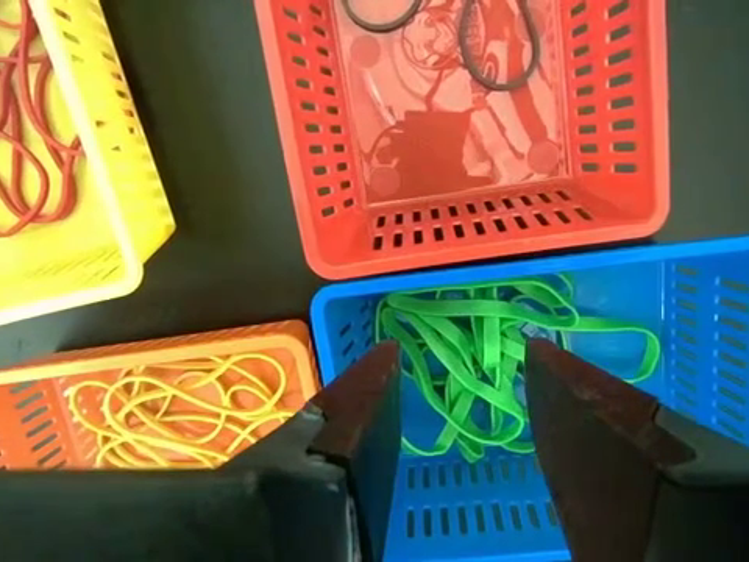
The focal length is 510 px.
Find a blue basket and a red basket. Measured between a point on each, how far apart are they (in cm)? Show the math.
Blue basket: pixel (706, 291), depth ≈ 19.2 cm
Red basket: pixel (448, 172), depth ≈ 20.6 cm
Difference in the image plane ≈ 10.8 cm
Depth difference = 20.6 - 19.2 = 1.4 cm
Total distance = √(difference in the image plane² + depth difference²) = √(10.8² + 1.4²) = 10.9 cm
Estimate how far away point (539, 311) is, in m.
0.218
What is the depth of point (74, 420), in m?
0.238
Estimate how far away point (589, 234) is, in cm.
15.6
